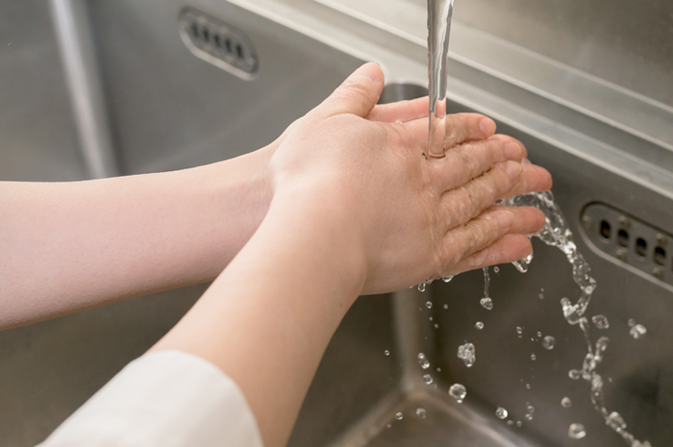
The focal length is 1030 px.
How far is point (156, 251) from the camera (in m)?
0.532
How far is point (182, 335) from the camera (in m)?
0.405
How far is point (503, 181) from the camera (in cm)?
55.0
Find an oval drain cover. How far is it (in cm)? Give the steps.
Location: (218, 43)
Opposite edges: (179, 16), (257, 70)
Apparent span = √((257 − 179)² + (70 − 16)²) = 95 px
Actual span ≈ 6.5 cm
Depth = focal length × actual span ÷ apparent span = 1030 × 6.5 ÷ 95 = 70.5 cm
